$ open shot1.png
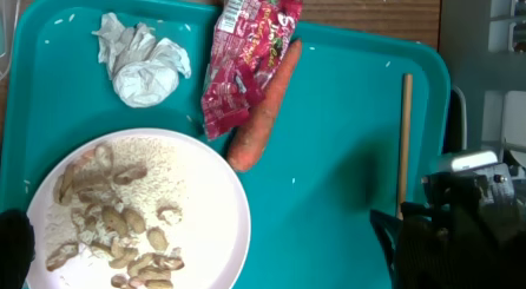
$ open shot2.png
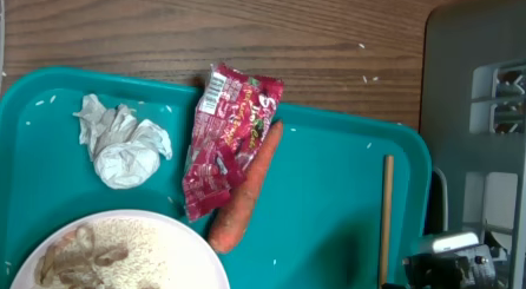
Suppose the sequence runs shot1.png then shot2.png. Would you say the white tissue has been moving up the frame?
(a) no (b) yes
(a) no
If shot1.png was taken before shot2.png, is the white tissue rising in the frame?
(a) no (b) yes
(a) no
